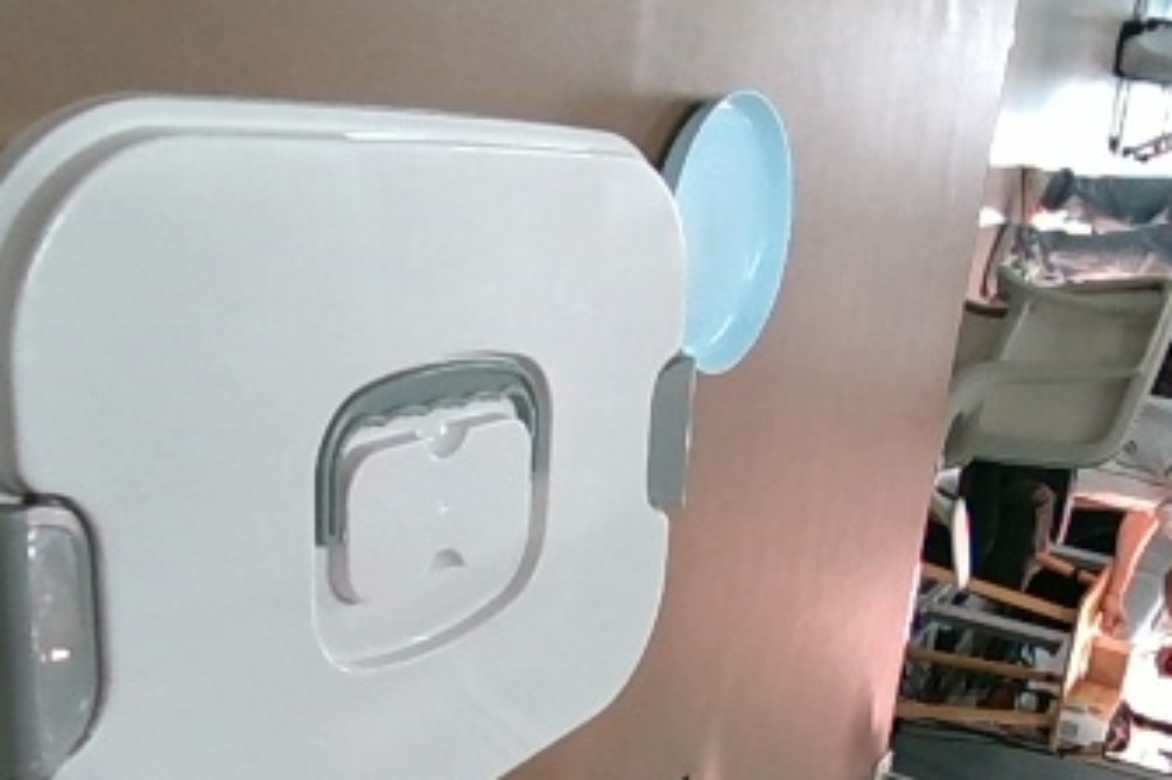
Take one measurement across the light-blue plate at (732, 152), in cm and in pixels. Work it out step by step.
Actual size ≈ 17.1 cm
Edges: (720, 101), (750, 348)
Size in pixels = √((750 − 720)² + (348 − 101)²) = 249 px
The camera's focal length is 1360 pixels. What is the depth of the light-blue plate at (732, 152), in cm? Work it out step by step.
Distance = focal length × actual size ÷ size in pixels = 1360 × 17.1 ÷ 249 = 93.4 cm
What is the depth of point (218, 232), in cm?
32.8
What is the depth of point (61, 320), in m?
0.29
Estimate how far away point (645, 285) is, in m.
0.52
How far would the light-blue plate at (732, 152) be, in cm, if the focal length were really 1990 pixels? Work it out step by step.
Distance = focal length × actual size ÷ size in pixels = 1990 × 17.1 ÷ 249 = 136.7 cm
